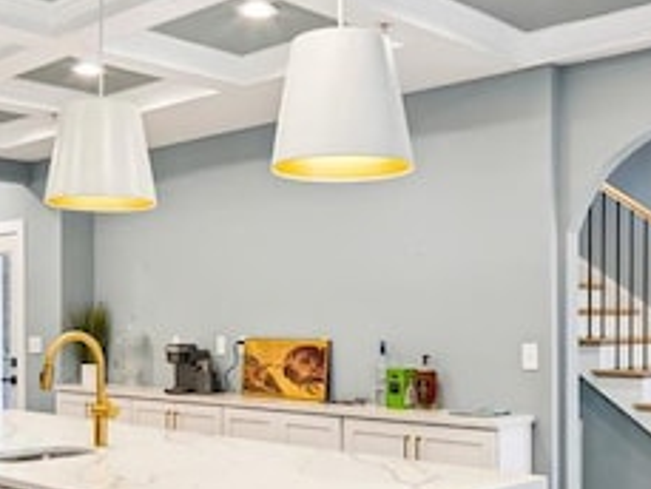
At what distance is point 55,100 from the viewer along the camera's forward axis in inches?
228

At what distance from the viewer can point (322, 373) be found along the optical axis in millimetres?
5656

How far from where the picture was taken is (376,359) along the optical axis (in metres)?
5.45

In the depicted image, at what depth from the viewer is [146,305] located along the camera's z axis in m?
6.93

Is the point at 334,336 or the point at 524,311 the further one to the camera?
the point at 334,336

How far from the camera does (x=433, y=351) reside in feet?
16.9

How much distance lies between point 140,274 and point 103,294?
46 centimetres

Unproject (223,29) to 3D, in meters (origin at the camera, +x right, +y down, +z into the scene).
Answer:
(-0.48, -0.97, 4.67)

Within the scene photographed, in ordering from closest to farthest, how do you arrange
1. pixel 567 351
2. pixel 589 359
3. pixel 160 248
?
pixel 567 351, pixel 589 359, pixel 160 248

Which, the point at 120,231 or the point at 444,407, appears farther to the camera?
the point at 120,231

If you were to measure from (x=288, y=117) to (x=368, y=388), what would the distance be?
3.21 metres

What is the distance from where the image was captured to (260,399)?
5.70m

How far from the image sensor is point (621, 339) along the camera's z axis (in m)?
6.11

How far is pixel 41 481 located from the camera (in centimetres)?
263

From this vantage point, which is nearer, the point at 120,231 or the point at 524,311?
the point at 524,311

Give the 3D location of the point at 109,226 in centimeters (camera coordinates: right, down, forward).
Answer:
(-161, -12, 729)

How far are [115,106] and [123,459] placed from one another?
115 centimetres

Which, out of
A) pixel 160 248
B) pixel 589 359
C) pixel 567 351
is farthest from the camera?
pixel 160 248

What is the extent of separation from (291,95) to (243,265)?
3808 millimetres

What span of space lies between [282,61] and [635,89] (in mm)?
1677

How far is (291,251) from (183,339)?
117 centimetres

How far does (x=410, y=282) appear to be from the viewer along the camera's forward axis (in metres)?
5.30

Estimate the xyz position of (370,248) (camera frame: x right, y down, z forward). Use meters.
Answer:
(0.25, 0.04, 5.53)
